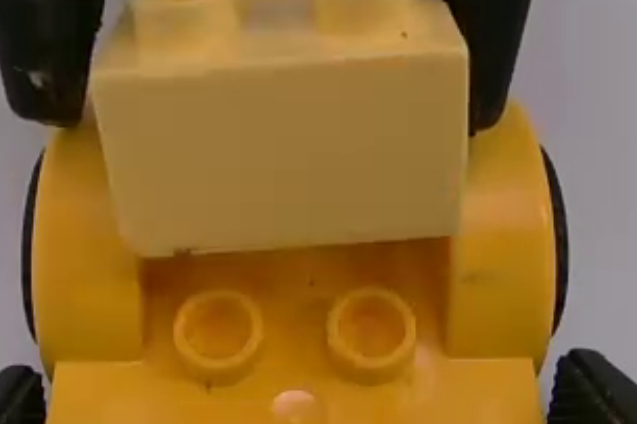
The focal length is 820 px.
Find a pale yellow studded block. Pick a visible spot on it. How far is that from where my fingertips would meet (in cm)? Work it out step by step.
Where the fingertips would meet: pixel (295, 406), depth ≈ 9.5 cm
Pale yellow studded block: pixel (287, 134), depth ≈ 7.5 cm
Ahead = object depth - fingertip depth = 7.5 - 9.5 = -2.0 cm
Right of the fingertips ≈ -0.1 cm
Down from the fingertips ≈ -3.2 cm
Straight-line distance = √(ahead² + right² + down²) = √((-2.0)² + (-0.1)² + (-3.2)²) = 3.8 cm
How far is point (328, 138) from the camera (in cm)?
7.5
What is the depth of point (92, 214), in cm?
8.9
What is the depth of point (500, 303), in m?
0.088
